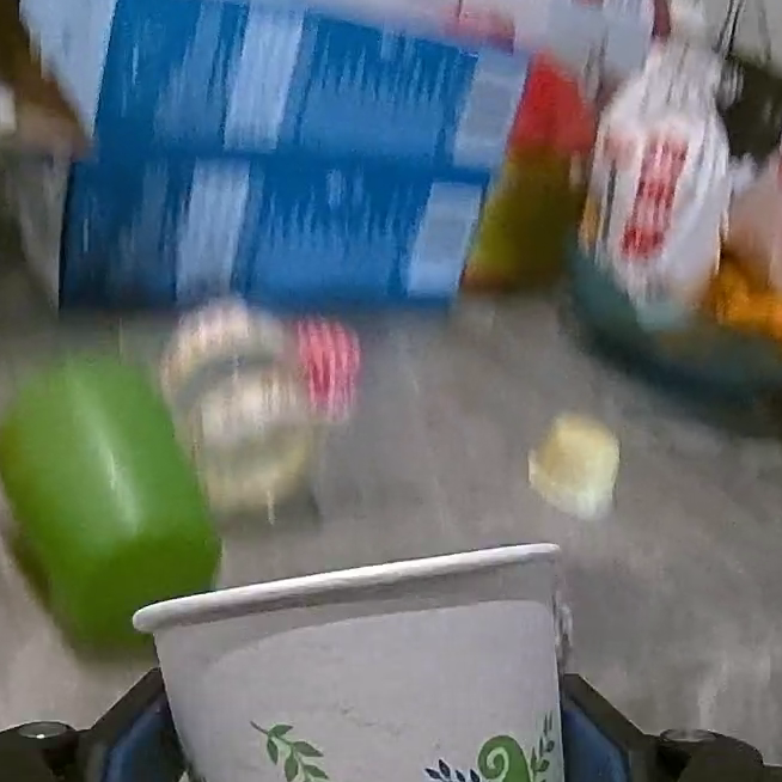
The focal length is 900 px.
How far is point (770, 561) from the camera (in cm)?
44.0
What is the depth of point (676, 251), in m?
0.552
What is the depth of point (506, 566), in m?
0.115
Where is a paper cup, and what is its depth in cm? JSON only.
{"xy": [366, 721], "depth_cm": 10.9}
